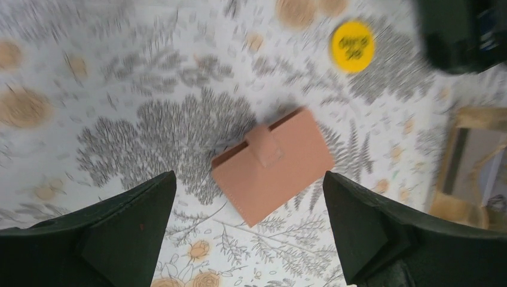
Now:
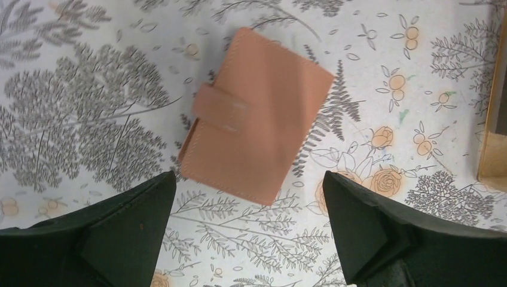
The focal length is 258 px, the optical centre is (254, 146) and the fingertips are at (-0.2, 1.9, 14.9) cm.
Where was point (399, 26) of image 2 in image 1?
[402, 118]
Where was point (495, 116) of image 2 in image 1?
[443, 182]
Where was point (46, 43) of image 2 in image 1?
[182, 83]
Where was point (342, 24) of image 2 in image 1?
[373, 111]
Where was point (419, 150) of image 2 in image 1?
[400, 197]
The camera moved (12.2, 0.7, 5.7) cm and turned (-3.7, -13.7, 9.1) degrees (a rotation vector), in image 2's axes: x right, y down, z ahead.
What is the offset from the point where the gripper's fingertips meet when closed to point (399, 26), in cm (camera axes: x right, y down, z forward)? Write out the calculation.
Same point in image 1: (402, 118)
Lens distortion: small
Corrected for the turn = (402, 118) rotated by (3.7, 13.7, -9.1) degrees = (492, 60)
Disparity in x = 492 - 399 = 93 px
Pixels from centre = 492 - 254 = 238 px
Depth = (focal length * move right - pixels from centre * move ahead) / disparity = (258 * 12.2 - 238 * 5.7) / 93 = (3147.6 - 1356.6) / 93 = 1791 / 93 = 19.3 cm
Right of the camera = (x - centre x) * depth / focal length = (399 - 254) * 19.3 / 258 = 10.8 cm
Down from the camera = (y - centre y) * depth / focal length = (26 - 146) * 19.3 / 258 = -9.0 cm
Offset = (right, down, depth) - fingertips = (10.8, -9.0, 19.3) - (-0.2, 1.9, 14.9) = (11.0, -10.9, 4.4) cm
If I closed now, would that point be between the fingertips? no
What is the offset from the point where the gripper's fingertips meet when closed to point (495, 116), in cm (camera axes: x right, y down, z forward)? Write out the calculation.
Same point in image 1: (443, 182)
Lens distortion: small
Corrected for the turn = (443, 182) rotated by (3.7, 13.7, -9.1) degrees = (563, 129)
Disparity in x = 563 - 495 = 68 px
Pixels from centre = 563 - 254 = 309 px
Depth = (focal length * move right - pixels from centre * move ahead) / disparity = (258 * 12.2 - 309 * 5.7) / 68 = (3147.6 - 1761.3) / 68 = 1386.3 / 68 = 20.4 cm
Right of the camera: about 19.3 cm
Down from the camera: about -2.3 cm
Offset = (right, down, depth) - fingertips = (19.3, -2.3, 20.4) - (-0.2, 1.9, 14.9) = (19.5, -4.2, 5.5) cm
If I closed now, would that point be between the fingertips? no
